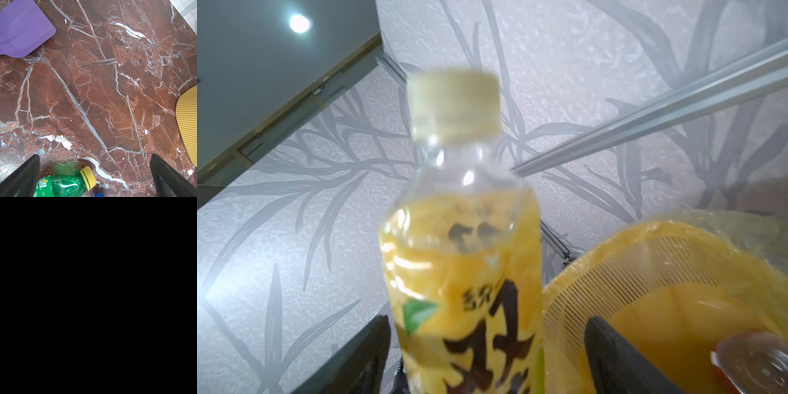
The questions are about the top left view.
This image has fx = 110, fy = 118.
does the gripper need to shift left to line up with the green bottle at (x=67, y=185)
yep

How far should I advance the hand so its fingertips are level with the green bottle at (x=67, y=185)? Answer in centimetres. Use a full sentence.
The forward distance from the fingertips along the approach axis to the green bottle at (x=67, y=185) is 3.4cm.

